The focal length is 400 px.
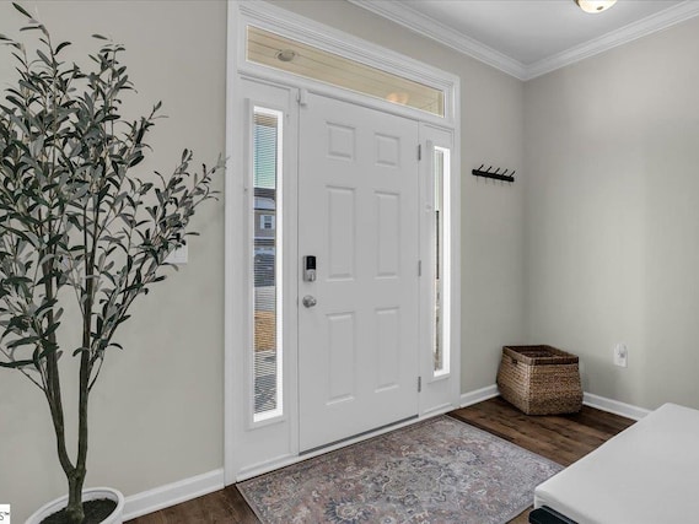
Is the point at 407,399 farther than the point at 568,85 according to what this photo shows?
No

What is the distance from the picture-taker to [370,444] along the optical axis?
2507 millimetres

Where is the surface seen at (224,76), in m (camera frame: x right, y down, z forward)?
(-0.64, -0.95, 2.06)

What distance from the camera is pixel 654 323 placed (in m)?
2.86

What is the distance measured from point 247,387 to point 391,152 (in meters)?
1.72

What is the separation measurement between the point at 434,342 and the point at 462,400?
21.8 inches

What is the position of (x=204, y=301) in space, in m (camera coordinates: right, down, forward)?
(-0.73, 0.20, 2.02)

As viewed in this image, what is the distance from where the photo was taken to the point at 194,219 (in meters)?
1.98

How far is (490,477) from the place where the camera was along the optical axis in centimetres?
216

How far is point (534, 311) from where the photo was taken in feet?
11.7

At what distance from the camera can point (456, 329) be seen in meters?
3.11

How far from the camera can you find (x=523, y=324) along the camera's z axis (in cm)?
362

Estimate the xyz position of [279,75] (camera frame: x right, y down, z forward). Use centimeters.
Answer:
(-39, -103, 222)

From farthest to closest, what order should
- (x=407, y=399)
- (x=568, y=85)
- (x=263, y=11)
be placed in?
1. (x=568, y=85)
2. (x=407, y=399)
3. (x=263, y=11)

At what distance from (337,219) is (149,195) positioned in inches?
41.3

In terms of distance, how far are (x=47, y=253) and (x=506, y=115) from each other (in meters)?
3.44

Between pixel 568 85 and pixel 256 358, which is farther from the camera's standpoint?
pixel 568 85

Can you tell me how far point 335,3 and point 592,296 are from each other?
280 centimetres

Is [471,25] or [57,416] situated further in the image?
[471,25]

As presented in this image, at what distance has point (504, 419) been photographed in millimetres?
2934

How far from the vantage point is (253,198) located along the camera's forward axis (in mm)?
2171

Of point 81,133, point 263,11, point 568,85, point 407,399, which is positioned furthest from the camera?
point 568,85

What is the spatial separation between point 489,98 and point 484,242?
1188 mm
